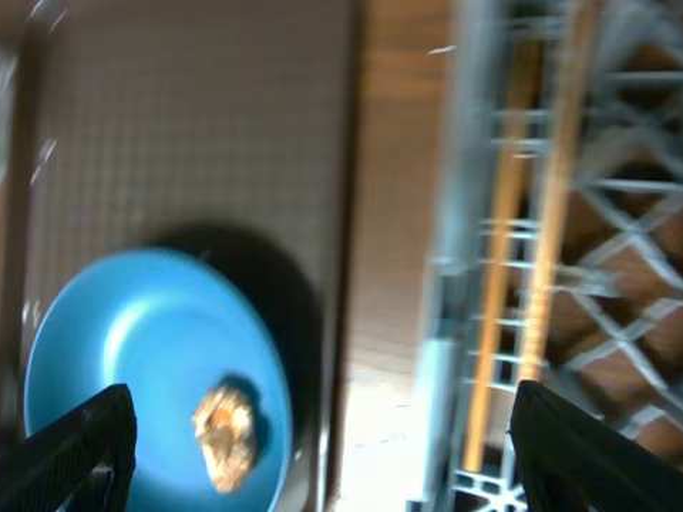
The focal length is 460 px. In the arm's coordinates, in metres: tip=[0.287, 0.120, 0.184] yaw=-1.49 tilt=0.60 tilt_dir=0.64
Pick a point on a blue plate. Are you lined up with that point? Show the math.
Blue plate: pixel (152, 326)
Going straight down, the gripper lands at: (438, 333)
Offset right in the image ≈ -0.202 m
Offset up in the image ≈ -0.003 m
Image right, in the arm's axes = (cos(yaw), sin(yaw)) = (cos(-1.49), sin(-1.49)) = (0.081, -0.997)
Image up, in the arm's axes = (-sin(yaw), cos(yaw)) = (0.997, 0.081)
Move = offset right · image right + offset up · image up = -0.202 · (0.081, -0.997) + (-0.003) · (0.997, 0.081) = (-0.019, 0.201) m
Goal = tip + move = (0.287, 0.120) + (-0.019, 0.201) = (0.268, 0.321) m
Distance to move = √((-0.019)² + 0.201²) = 0.202 m
Lined up (within 0.02 m)? 0.202 ≥ 0.02, so no
